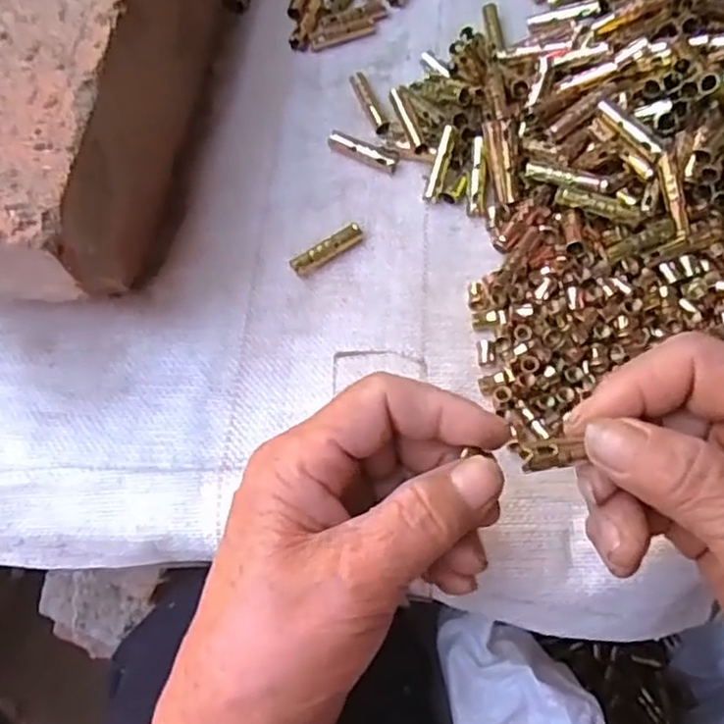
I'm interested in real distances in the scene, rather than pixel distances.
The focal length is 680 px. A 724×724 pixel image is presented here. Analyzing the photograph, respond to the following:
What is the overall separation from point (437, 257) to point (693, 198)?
0.405 ft

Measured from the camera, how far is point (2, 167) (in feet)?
0.81

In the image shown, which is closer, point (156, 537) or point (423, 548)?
point (423, 548)

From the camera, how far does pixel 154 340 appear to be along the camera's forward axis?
328 millimetres

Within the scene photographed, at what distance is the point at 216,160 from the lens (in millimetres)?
372

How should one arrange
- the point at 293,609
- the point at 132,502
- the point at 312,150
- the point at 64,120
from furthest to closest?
1. the point at 312,150
2. the point at 132,502
3. the point at 64,120
4. the point at 293,609

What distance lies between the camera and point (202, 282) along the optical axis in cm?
34.1

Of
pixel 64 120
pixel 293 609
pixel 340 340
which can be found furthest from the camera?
pixel 340 340

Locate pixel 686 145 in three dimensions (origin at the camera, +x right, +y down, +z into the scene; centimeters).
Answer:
(15.7, -10.5, 32.9)

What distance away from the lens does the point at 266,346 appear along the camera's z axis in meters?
0.32

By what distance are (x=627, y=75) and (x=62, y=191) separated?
0.28 meters

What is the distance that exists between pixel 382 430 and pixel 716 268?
202 mm

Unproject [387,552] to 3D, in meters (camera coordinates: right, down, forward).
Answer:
(0.007, 0.054, 0.192)

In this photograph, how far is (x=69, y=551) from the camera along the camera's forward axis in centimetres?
30.3

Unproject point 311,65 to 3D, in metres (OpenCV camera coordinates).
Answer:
(-0.030, -0.174, 0.398)

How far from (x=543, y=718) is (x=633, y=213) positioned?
23.9 centimetres

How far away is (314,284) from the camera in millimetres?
340

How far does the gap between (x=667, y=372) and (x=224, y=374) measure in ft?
0.63

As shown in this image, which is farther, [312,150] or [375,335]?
[312,150]

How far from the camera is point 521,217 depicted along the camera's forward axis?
33.7 cm

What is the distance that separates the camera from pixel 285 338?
12.84 inches

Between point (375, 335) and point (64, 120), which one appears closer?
point (64, 120)

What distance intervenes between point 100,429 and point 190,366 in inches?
1.92
